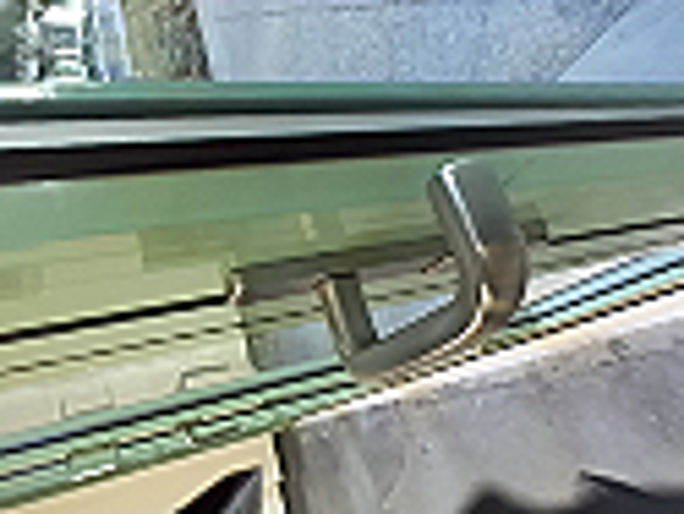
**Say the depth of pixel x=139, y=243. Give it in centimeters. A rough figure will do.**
18

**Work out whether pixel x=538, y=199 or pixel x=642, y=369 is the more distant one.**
pixel x=642, y=369

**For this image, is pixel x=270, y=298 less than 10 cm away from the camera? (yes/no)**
No.

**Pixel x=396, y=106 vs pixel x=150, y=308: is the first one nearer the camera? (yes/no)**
Yes.

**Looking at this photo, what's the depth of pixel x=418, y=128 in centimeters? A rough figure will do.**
20

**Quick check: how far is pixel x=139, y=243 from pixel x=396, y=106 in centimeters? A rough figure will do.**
11

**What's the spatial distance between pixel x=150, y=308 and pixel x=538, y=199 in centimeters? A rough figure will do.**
21

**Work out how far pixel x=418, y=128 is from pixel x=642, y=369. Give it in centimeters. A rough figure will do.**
129

